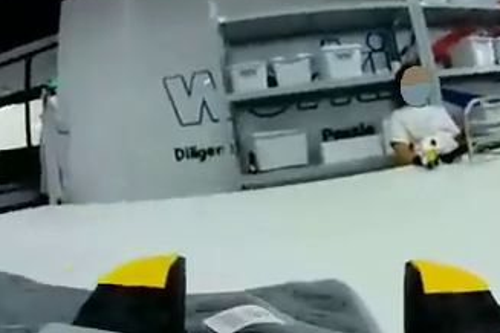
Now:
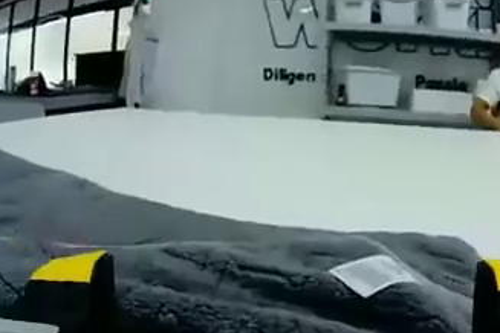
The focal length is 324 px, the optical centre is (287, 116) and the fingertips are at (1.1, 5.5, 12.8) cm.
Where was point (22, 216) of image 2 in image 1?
out of view
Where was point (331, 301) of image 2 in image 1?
out of view
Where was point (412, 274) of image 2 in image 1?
[276, 315]
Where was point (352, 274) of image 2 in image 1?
[221, 322]
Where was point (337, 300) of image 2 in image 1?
out of view
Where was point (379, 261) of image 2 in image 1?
[242, 310]
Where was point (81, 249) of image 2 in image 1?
[27, 327]
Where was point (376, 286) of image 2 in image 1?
[235, 328]
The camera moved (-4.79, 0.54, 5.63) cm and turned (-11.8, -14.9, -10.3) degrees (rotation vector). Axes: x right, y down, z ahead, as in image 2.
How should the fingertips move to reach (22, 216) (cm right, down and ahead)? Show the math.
Match in image 1: out of view, so can't triangulate
Depth ≈ 20.1 cm
Right of the camera ≈ -23.1 cm
Down from the camera ≈ 8.7 cm
From the fingertips = (right, down, depth) − fingertips = (-23.1, 8.7, 20.1) − (1.1, 5.5, 12.8) = (-24.2, 3.2, 7.3) cm
Between the fingers? no
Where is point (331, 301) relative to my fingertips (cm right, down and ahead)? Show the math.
Match in image 1: out of view, so can't triangulate
Depth ≈ 13.9 cm
Right of the camera ≈ 2.1 cm
Down from the camera ≈ 9.1 cm
From the fingertips = (right, down, depth) − fingertips = (2.1, 9.1, 13.9) − (1.1, 5.5, 12.8) = (1.0, 3.6, 1.1) cm
Between the fingers? no
